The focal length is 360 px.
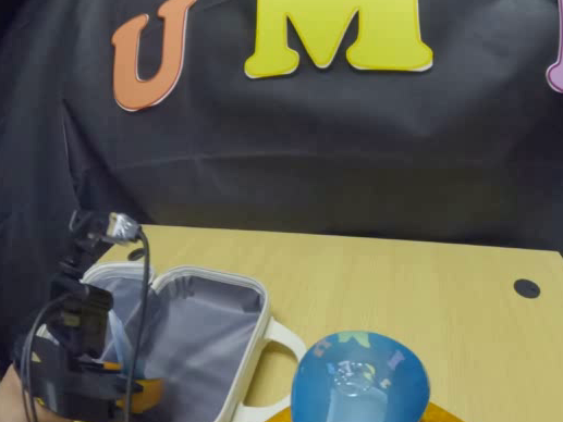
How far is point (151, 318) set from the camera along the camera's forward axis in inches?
20.51

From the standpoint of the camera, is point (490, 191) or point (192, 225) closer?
point (490, 191)

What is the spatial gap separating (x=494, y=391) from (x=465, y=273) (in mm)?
281

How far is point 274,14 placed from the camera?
60.6cm

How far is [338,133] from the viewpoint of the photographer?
0.66 meters

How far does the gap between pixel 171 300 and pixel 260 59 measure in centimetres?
53.1

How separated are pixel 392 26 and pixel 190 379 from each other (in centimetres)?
68.6

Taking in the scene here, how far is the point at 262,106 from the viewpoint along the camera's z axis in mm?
700

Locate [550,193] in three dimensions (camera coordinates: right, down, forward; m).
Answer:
(0.529, -0.071, 0.575)

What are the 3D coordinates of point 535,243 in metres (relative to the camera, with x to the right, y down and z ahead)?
(0.548, 0.055, 0.638)

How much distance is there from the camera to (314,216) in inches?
30.58

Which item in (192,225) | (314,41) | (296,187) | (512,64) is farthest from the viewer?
(192,225)

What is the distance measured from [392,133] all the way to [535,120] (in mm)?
269

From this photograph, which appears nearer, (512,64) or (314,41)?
(512,64)

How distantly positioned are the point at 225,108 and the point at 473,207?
22.13 inches

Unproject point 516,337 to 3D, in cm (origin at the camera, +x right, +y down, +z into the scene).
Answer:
(34.2, 20.0, 40.9)

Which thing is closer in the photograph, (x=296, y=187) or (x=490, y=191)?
(x=490, y=191)

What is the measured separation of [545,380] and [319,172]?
22.76 inches

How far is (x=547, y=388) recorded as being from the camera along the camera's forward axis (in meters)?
0.31

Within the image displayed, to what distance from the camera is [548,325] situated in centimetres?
41.7

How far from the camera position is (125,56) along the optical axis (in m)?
0.78

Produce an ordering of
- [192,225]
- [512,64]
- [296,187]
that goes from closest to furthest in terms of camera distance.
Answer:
1. [512,64]
2. [296,187]
3. [192,225]

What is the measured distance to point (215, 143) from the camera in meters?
0.79
